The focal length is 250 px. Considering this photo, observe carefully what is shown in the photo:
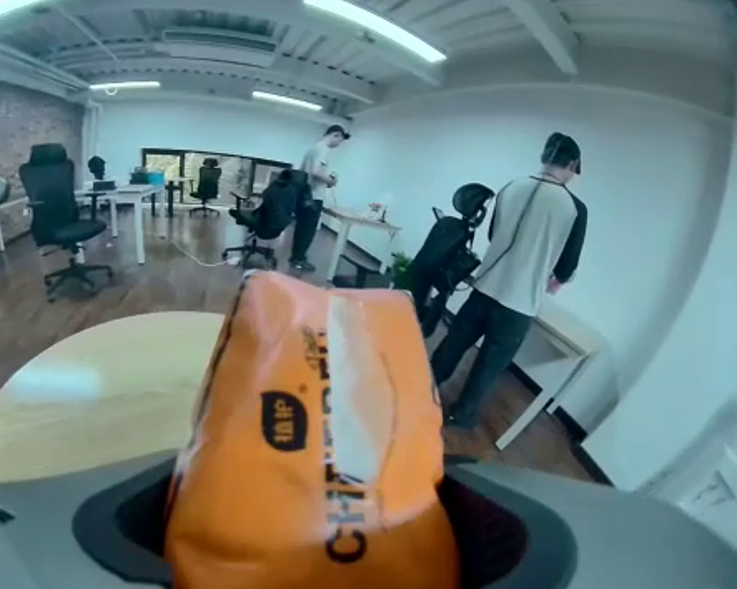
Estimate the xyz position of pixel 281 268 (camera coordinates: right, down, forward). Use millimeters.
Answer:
(-973, -313, 2771)

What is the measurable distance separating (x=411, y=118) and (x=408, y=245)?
183.3 cm

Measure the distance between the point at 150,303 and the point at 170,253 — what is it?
3.962 feet

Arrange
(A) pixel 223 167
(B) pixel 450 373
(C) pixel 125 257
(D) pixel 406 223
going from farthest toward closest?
(A) pixel 223 167, (D) pixel 406 223, (C) pixel 125 257, (B) pixel 450 373

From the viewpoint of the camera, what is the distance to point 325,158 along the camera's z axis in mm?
2533

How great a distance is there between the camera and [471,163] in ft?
8.564

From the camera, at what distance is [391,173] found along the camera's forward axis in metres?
3.764

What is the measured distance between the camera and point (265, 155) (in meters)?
5.030

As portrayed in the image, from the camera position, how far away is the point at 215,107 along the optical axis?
403.2 centimetres

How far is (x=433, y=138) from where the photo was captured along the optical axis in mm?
3056

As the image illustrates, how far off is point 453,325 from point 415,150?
2883mm

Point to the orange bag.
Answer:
(311, 476)

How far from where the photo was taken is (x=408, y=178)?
346.8 cm

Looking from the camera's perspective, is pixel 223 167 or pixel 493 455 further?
pixel 223 167

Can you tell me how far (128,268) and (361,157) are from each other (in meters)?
4.142

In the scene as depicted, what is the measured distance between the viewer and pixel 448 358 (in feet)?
4.610

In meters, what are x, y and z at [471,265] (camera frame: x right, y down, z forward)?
(0.507, -0.147, 1.255)

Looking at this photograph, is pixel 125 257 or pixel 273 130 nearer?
pixel 125 257
